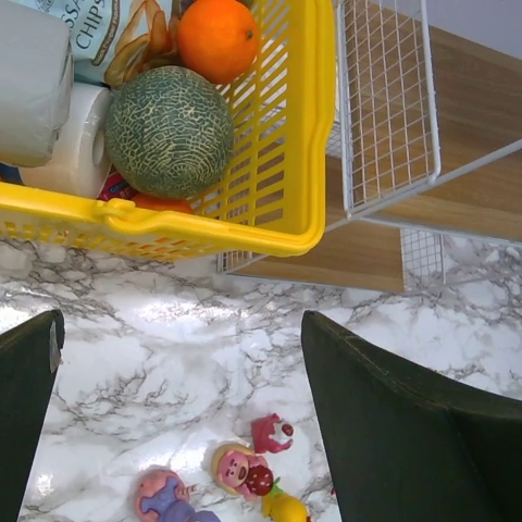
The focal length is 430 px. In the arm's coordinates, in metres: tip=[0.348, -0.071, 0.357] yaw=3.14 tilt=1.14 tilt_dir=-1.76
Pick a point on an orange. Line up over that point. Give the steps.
Orange: at (219, 37)
Going straight down, the gripper lands at: (74, 350)
Gap right in the image ≈ 0.086 m
Gap up in the image ≈ 0.263 m
Image right, in the arm's axes = (cos(yaw), sin(yaw)) = (cos(3.14), sin(3.14)) = (-1.000, 0.002)
Image up, in the arm's axes = (-sin(yaw), cos(yaw)) = (-0.002, -1.000)
Move = gap right × image right + gap up × image up = 0.086 × (-1.000, 0.002) + 0.263 × (-0.002, -1.000) = (-0.087, -0.263) m
Target = tip + move = (0.348, -0.071) + (-0.087, -0.263) = (0.261, -0.334) m
Length of the move = √((-0.087)² + (-0.263)²) = 0.277 m
Lined up before the move (within 0.02 m)? 0.277 ≥ 0.02, so no
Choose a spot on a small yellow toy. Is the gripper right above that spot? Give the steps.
Small yellow toy: at (281, 505)
Going straight down, the gripper lands at: (74, 350)
Gap right in the image ≈ 0.230 m
Gap up in the image ≈ -0.170 m
Image right, in the arm's axes = (cos(yaw), sin(yaw)) = (cos(3.14), sin(3.14)) = (-1.000, 0.002)
Image up, in the arm's axes = (-sin(yaw), cos(yaw)) = (-0.002, -1.000)
Move = gap right × image right + gap up × image up = 0.230 × (-1.000, 0.002) + (-0.170) × (-0.002, -1.000) = (-0.230, 0.170) m
Target = tip + move = (0.348, -0.071) + (-0.230, 0.170) = (0.118, 0.099) m
Length of the move = √((-0.230)² + 0.170²) = 0.286 m
Lined up (within 0.02 m)? 0.286 ≥ 0.02, so no
